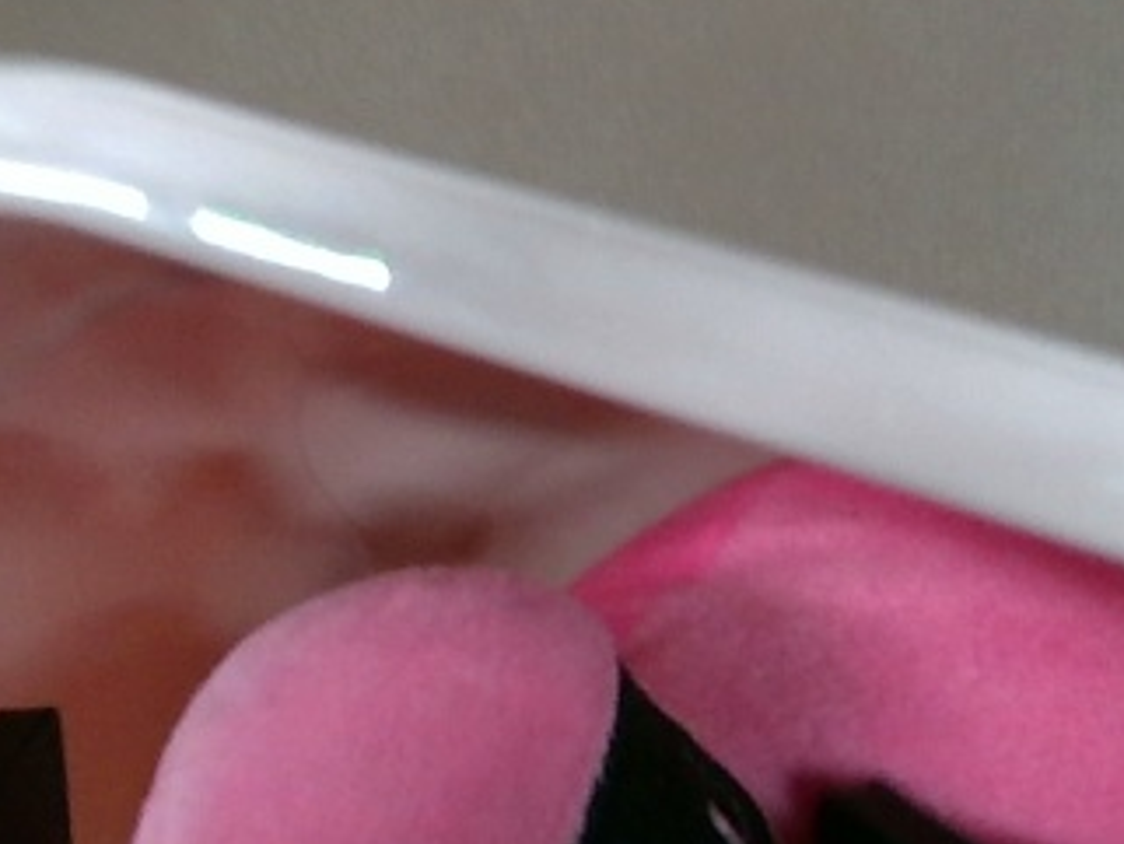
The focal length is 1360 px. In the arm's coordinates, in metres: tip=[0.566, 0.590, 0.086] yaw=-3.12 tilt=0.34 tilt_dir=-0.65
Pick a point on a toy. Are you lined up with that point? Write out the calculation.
Toy: at (369, 789)
Spot straight below the gripper: (465, 730)
Offset right in the picture ≈ 0.006 m, after correcting for the viewing angle (in raw pixels, the point is left of the landing spot)
Offset up in the picture ≈ 0.006 m, after correcting for the viewing angle (in raw pixels, the point is below the landing spot)
Picture right, in the arm's axes = (cos(yaw), sin(yaw)) = (cos(-3.12), sin(-3.12)) = (-1.000, -0.022)
Picture up, in the arm's axes = (-sin(yaw), cos(yaw)) = (0.022, -1.000)
Move = offset right × picture right + offset up × picture up = 0.006 × (-1.000, -0.022) + 0.006 × (0.022, -1.000) = (-0.006, -0.006) m
New position = tip + move = (0.566, 0.590) + (-0.006, -0.006) = (0.560, 0.584) m
Distance to move = √((-0.006)² + (-0.006)²) = 0.008 m
Lined up (within 0.02 m)? 0.008 < 0.02, so yes
